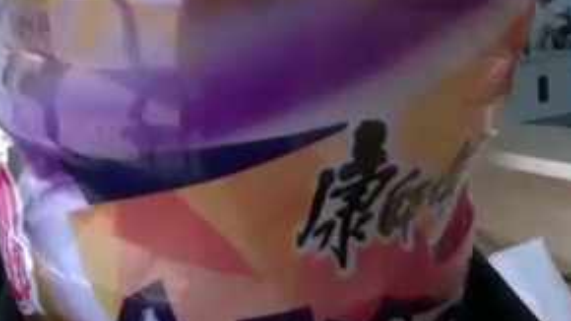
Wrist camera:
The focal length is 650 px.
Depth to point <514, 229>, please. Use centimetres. I'd say 104.4 cm.
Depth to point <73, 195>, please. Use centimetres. I'd say 6.1 cm.
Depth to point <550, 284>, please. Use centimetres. I'd say 55.1 cm.
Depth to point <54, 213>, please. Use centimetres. I'd say 6.2 cm.
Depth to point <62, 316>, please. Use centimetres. I'd say 6.7 cm.
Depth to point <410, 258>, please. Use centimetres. I'd say 7.1 cm.
